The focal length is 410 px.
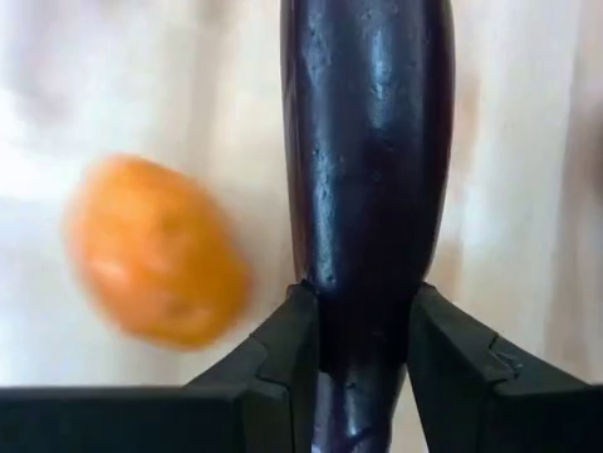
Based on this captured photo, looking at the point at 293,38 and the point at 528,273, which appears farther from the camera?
the point at 528,273

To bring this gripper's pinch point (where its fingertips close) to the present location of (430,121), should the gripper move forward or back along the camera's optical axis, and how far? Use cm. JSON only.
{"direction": "back", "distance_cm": 2.2}

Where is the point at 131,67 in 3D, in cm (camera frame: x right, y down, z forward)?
(-9.5, -8.9, 23.4)

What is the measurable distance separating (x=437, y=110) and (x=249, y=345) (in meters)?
0.062

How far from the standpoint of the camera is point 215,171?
0.221 metres

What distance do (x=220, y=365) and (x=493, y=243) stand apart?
167 millimetres

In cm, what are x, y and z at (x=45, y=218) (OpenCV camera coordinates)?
(-14.5, -0.5, 23.8)

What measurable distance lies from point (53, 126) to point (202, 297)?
5.93 inches

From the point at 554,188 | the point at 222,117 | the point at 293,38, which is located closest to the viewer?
the point at 293,38

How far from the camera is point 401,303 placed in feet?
0.313

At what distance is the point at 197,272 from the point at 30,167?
0.144 m

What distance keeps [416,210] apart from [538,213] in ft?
0.435

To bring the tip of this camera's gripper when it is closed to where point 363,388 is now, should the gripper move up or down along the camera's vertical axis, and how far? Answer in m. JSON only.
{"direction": "down", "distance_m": 0.020}

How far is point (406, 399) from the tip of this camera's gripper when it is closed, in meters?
0.116

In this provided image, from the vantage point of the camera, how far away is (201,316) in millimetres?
171

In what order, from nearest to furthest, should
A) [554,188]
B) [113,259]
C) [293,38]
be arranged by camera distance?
[293,38], [113,259], [554,188]

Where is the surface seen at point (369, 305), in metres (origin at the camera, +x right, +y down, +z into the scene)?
(0.016, 0.018, 0.094)

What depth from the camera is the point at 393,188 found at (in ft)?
0.290

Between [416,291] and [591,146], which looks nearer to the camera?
[416,291]

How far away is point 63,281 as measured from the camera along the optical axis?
23.4 cm

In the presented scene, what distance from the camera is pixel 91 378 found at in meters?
0.228

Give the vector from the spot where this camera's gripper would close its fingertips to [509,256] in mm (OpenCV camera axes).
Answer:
(84, -6, 82)

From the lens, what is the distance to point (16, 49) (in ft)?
0.813

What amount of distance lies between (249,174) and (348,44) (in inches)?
5.48

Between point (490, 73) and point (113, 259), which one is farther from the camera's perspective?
point (490, 73)

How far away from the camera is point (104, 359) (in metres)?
0.227

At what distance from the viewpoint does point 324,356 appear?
98 mm
